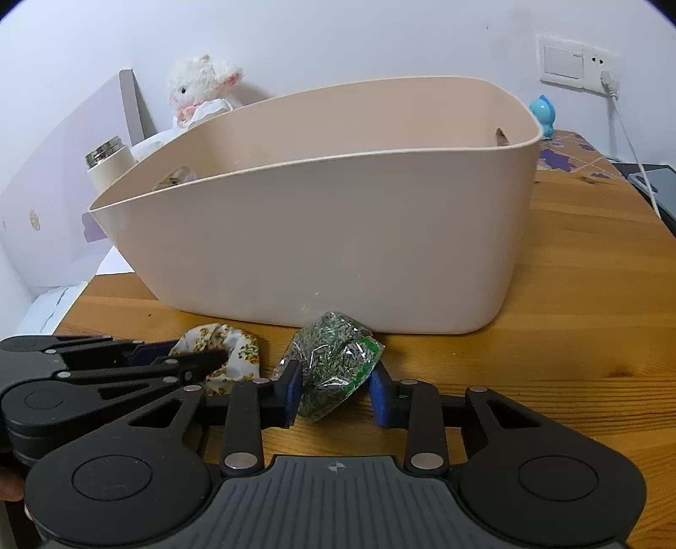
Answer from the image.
> Farther one, pixel 136,202 or the scrunchie at 233,351?
Looks like the scrunchie at 233,351.
> Farther one, pixel 592,433 or pixel 227,314?
Looks like pixel 227,314.
> between the bin at 338,237 and pixel 124,129 which is further from camera
Pixel 124,129 is further away.
